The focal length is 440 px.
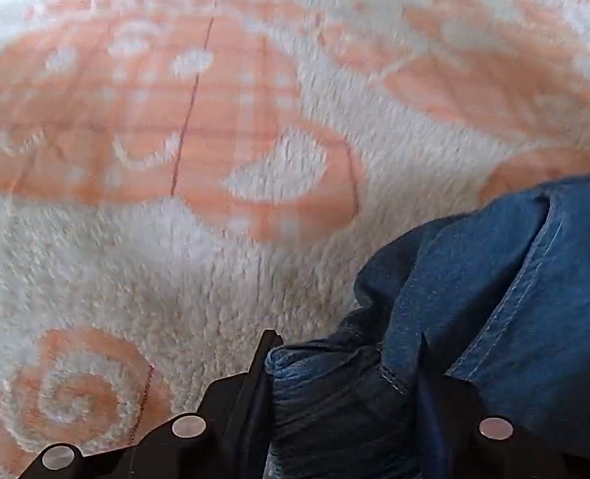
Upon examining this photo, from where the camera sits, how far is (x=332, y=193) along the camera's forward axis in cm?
18.2

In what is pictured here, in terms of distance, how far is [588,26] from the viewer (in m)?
0.369

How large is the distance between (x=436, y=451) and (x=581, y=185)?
147mm

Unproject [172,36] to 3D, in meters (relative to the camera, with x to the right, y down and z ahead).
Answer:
(-0.080, -0.128, 0.253)

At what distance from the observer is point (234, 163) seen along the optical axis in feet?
0.614

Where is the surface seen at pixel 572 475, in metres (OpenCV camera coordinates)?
(0.050, 0.044, 0.061)

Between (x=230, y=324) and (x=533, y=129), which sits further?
(x=533, y=129)

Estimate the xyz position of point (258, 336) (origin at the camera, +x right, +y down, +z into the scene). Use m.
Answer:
(-0.012, 0.032, 0.145)

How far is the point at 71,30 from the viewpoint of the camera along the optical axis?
25.7 centimetres

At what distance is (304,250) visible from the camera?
0.165m

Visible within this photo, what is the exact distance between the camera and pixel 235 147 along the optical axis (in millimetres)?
193

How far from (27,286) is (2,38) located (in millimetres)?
231

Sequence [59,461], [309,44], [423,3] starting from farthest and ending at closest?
1. [423,3]
2. [309,44]
3. [59,461]

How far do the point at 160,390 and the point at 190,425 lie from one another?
59 mm

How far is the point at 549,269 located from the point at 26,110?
0.258 meters

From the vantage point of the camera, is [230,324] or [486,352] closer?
[486,352]

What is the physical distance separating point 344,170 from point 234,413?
0.418 feet

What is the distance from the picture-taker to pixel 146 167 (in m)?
0.182

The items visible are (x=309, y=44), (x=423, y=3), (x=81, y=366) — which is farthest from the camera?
(x=423, y=3)

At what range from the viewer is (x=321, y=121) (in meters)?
0.209

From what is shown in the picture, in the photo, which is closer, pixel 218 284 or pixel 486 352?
pixel 486 352

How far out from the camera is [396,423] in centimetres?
11.0

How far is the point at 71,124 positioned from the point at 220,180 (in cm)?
8.9
